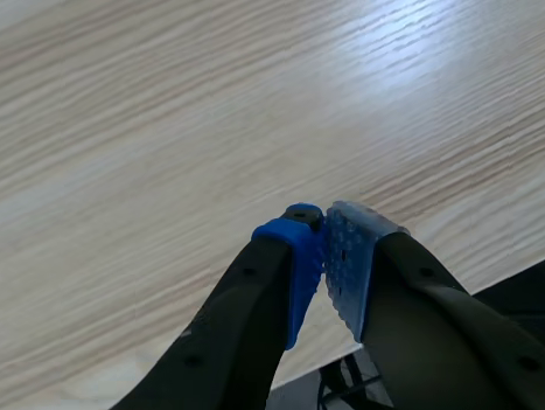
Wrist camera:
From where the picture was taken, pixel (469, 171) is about 0.182 m away.
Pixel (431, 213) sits 0.181 m from the camera.
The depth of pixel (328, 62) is 0.198 m.
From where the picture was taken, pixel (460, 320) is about 0.073 m away.
